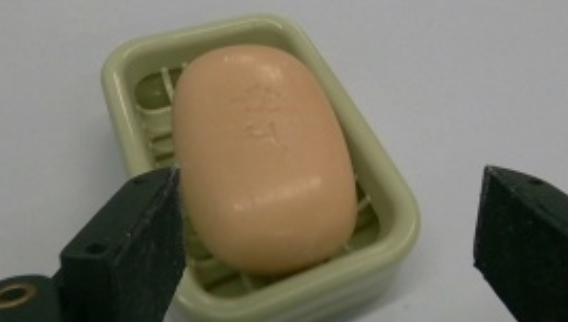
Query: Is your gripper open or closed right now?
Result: My gripper is open.
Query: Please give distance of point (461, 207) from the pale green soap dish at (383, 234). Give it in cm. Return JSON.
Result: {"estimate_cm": 5.6}
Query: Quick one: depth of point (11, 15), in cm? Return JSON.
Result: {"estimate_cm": 23.2}
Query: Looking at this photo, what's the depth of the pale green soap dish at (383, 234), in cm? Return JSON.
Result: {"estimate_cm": 15.1}
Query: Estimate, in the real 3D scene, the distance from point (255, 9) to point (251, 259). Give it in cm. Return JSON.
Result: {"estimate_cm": 15.9}
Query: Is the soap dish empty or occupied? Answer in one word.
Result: Occupied
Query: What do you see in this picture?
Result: A peach-coloured bar of soap rests in a pale green soap dish on a plain light grey surface, with black gripper fingers on either side.
